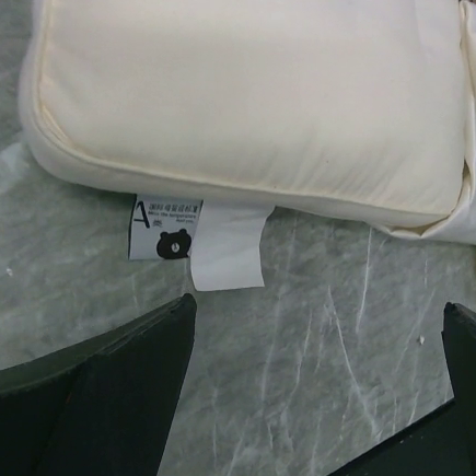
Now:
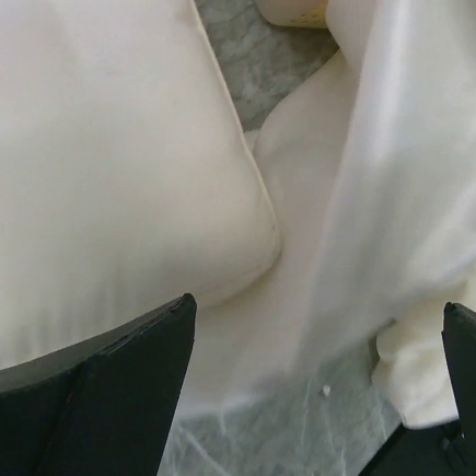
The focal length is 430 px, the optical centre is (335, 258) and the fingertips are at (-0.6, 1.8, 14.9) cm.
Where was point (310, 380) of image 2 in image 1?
[415, 325]
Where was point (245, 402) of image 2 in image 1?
[375, 316]
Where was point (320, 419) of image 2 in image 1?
[412, 359]
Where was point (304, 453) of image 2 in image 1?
[395, 378]
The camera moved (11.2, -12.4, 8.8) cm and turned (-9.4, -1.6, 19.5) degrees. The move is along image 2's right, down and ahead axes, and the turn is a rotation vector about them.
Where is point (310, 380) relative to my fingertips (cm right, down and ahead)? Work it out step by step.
Same point in image 1: (415, 325)
Lens distortion: small
Without the rotation = (415, 325) rotated by (9.4, 1.6, -19.5) degrees = (433, 223)
Disparity in y = 223 - 380 = -157 px
Pixels from centre = 223 - 258 = -35 px
Depth = (focal length · move down - pixels from centre · move ahead) / disparity = (430 · (-12.4) - (-35) · 8.8) / (-157) = (-5332 - (-308)) / (-157) = -5024 / (-157) = 32.0 cm
Right of the camera = (x - centre x) · depth / focal length = (310 - 335) · 32.0 / 430 = -1.9 cm
Down from the camera = (y - centre y) · depth / focal length = (380 - 258) · 32.0 / 430 = 9.1 cm
Offset = (right, down, depth) - fingertips = (-1.9, 9.1, 32.0) - (-0.6, 1.8, 14.9) = (-1.3, 7.3, 17.1) cm
Between the fingers? no
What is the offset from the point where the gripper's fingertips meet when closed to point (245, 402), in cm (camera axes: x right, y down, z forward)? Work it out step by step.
Same point in image 1: (375, 316)
Lens distortion: small
Without the rotation = (375, 316) rotated by (9.4, 1.6, -19.5) degrees = (392, 228)
Disparity in y = 228 - 402 = -174 px
Pixels from centre = 228 - 258 = -30 px
Depth = (focal length · move down - pixels from centre · move ahead) / disparity = (430 · (-12.4) - (-30) · 8.8) / (-174) = (-5332 - (-264)) / (-174) = -5068 / (-174) = 29.1 cm
Right of the camera = (x - centre x) · depth / focal length = (245 - 335) · 29.1 / 430 = -6.1 cm
Down from the camera = (y - centre y) · depth / focal length = (402 - 258) · 29.1 / 430 = 9.7 cm
Offset = (right, down, depth) - fingertips = (-6.1, 9.7, 29.1) - (-0.6, 1.8, 14.9) = (-5.5, 7.9, 14.2) cm
Between the fingers? no
